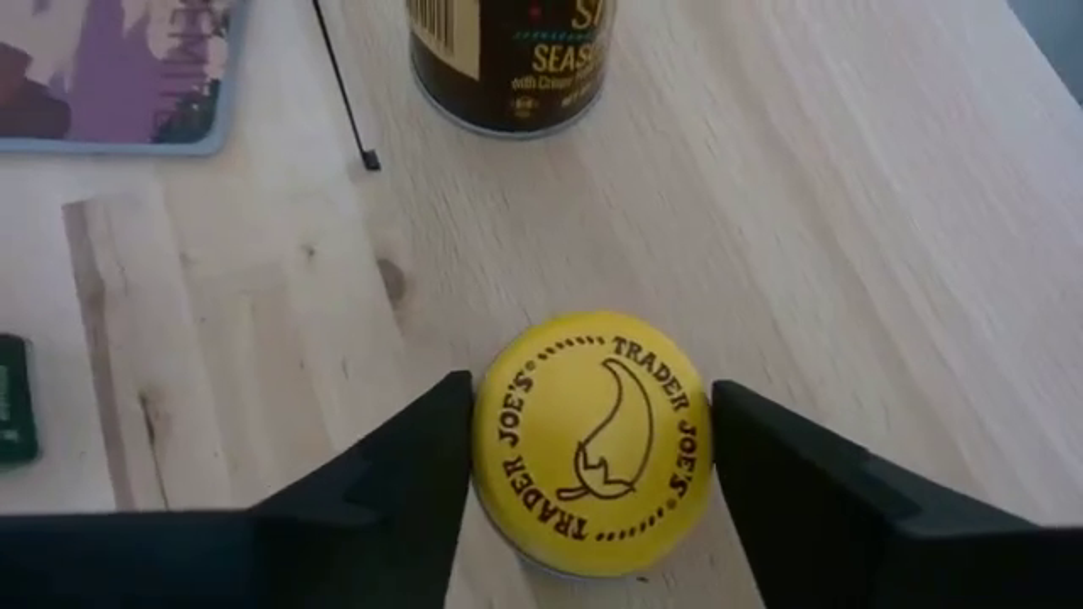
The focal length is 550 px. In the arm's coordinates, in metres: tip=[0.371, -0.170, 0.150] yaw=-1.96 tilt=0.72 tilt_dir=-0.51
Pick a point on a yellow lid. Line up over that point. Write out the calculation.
Yellow lid: at (591, 444)
Spot straight below the gripper: (597, 401)
Error right in the image ≈ -0.002 m
Error up in the image ≈ -0.008 m
Image right, in the arm's axes = (cos(yaw), sin(yaw)) = (cos(-1.96), sin(-1.96)) = (-0.379, -0.925)
Image up, in the arm's axes = (-sin(yaw), cos(yaw)) = (0.925, -0.379)
Move = error right * image right + error up * image up = -0.002 * (-0.379, -0.925) + (-0.008) * (0.925, -0.379) = (-0.007, 0.005) m
New position = tip + move = (0.371, -0.170) + (-0.007, 0.005) = (0.364, -0.165) m
Length of the move = sqrt((-0.007)^2 + 0.005^2) = 0.009 m
Lined up before moving (within 0.02 m)? 0.009 < 0.02, so yes
